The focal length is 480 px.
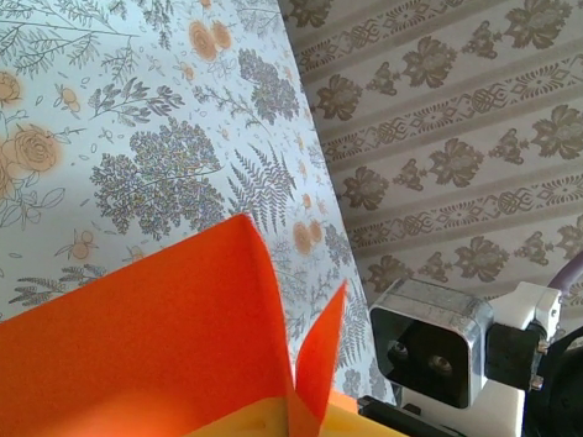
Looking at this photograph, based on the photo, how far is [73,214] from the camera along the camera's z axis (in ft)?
1.01

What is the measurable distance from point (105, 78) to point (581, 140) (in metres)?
0.55

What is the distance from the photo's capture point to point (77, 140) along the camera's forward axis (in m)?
0.33

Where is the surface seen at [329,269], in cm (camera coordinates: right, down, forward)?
(4.8, 6.6, 61.3)

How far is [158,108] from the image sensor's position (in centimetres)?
40.6

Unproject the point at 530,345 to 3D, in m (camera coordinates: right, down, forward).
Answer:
(0.085, 0.045, 0.169)

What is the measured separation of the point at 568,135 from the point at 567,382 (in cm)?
46.7

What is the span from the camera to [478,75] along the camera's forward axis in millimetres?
639

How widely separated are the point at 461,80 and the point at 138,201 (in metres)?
0.48

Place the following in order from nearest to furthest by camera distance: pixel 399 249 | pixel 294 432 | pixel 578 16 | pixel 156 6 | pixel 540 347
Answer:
pixel 294 432 → pixel 540 347 → pixel 156 6 → pixel 578 16 → pixel 399 249

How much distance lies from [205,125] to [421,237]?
1.276 feet

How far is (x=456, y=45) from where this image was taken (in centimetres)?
64.5

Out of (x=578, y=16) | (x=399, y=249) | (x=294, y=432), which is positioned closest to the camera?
(x=294, y=432)

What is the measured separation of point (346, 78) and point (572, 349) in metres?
0.56

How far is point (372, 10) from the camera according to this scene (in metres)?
0.69

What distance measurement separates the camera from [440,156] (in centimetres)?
67.9

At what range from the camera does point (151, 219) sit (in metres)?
0.37

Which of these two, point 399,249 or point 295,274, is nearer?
point 295,274

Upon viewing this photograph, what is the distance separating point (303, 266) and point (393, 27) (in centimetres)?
36.3

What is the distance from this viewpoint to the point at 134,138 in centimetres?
37.2

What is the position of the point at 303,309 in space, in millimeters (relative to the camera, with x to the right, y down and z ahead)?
(13, 102, 533)

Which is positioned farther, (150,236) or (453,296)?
(150,236)

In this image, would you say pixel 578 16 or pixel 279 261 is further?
pixel 578 16
